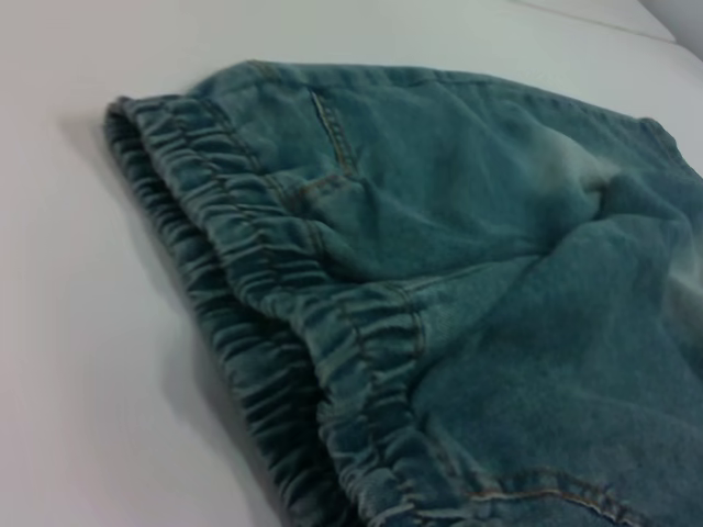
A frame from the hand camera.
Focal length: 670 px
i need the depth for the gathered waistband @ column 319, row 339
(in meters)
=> About 0.218 meters.
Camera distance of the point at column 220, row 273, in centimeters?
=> About 23.5 centimeters from the camera.
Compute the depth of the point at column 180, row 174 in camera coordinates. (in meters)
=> That's 0.251 meters.
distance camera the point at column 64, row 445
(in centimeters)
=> Roughly 17.8 centimeters from the viewpoint.
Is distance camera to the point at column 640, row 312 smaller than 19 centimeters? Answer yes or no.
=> no
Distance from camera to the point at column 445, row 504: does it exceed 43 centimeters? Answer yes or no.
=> no
